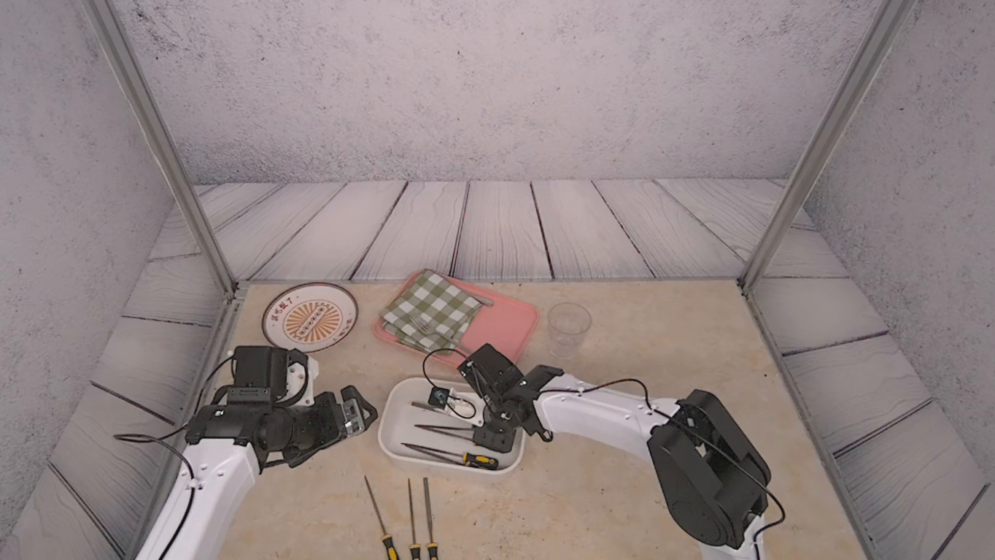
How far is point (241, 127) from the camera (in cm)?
98.8
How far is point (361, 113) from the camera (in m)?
0.974
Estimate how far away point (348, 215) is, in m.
1.139
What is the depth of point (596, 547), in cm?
86.4
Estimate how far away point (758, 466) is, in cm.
55.1
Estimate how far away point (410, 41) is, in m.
0.886
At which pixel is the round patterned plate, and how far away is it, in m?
(311, 315), 1.175 m
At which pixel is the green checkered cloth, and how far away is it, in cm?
(432, 312), 116.0 cm
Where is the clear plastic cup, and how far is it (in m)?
(567, 321), 1.118 m
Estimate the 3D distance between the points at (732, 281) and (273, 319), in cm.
101.8
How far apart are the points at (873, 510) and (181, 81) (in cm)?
135.8
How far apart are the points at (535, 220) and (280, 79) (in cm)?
54.9
